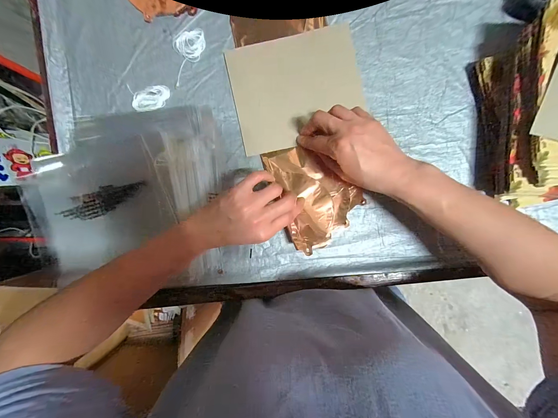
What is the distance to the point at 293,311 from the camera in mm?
303

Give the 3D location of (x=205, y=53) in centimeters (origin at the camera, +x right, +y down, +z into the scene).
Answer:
(-11.5, -24.5, 36.8)

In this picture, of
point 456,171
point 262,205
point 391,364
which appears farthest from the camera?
point 456,171

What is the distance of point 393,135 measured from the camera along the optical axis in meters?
0.36

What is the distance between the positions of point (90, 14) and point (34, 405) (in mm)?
518

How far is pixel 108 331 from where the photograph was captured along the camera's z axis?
26.1 centimetres

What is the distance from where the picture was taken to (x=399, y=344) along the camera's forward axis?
8.36 inches

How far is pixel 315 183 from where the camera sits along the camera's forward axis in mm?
358

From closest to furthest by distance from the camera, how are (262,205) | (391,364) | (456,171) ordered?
1. (391,364)
2. (262,205)
3. (456,171)

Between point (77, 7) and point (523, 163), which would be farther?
point (77, 7)

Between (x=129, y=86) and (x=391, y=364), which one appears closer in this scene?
(x=391, y=364)

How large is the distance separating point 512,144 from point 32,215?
26.97 inches

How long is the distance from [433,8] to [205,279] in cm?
53.2

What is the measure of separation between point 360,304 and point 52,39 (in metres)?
0.61

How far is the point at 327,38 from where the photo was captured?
1.179ft

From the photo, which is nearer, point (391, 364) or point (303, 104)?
point (391, 364)

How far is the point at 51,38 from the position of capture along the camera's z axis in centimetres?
37.3

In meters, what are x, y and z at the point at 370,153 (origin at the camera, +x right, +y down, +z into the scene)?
(0.108, -0.066, 0.277)

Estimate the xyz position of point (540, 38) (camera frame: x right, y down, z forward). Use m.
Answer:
(0.317, -0.207, 0.284)

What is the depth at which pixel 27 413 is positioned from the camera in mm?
184

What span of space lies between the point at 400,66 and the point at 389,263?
0.973 ft

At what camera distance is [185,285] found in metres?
0.34

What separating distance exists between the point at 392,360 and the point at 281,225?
0.590 ft
